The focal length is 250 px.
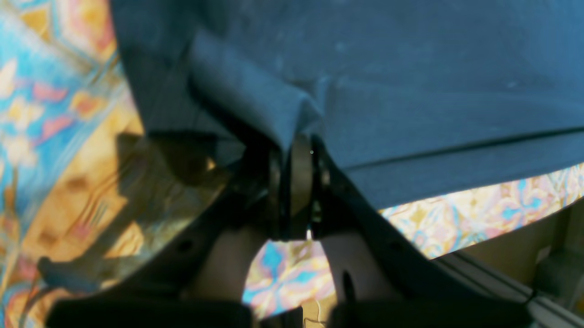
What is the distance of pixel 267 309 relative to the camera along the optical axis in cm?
16.6

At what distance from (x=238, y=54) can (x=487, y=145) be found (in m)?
0.193

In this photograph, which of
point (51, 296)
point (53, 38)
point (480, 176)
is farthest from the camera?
point (480, 176)

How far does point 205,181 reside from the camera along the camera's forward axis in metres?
0.135

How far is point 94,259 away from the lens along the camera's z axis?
0.128 m

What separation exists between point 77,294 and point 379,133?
0.194 metres

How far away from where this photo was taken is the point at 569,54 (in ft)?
0.646

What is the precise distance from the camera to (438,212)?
0.201 metres

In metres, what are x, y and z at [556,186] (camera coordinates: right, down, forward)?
(0.258, 0.020, 0.241)

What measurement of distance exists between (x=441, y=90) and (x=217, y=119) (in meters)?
0.149

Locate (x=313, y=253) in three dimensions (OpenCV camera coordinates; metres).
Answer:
(0.012, 0.059, 0.168)

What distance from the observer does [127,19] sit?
0.110m

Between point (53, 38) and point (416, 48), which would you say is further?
point (416, 48)

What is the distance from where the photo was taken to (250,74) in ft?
0.403

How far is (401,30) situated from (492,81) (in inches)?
3.58

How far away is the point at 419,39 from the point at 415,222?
130 millimetres

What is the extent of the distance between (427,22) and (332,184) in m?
0.131

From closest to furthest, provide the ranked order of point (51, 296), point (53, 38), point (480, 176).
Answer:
point (53, 38) < point (51, 296) < point (480, 176)

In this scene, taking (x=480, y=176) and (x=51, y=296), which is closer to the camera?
(x=51, y=296)

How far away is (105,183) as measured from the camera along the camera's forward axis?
0.122 m

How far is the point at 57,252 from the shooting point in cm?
12.2

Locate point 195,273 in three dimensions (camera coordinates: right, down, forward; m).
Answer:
(-0.023, 0.024, 0.056)

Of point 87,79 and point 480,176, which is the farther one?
point 480,176
